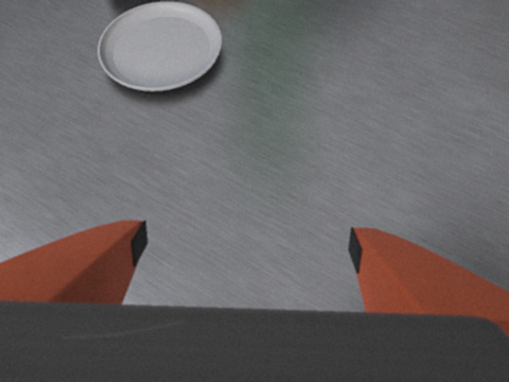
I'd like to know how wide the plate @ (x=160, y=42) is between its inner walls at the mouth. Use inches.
~5.0 inches
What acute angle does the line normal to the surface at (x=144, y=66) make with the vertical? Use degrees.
~0°
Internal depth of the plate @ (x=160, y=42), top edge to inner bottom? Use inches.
~0.4 inches
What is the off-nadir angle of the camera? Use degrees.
~28°
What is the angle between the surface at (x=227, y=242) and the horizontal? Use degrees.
~0°
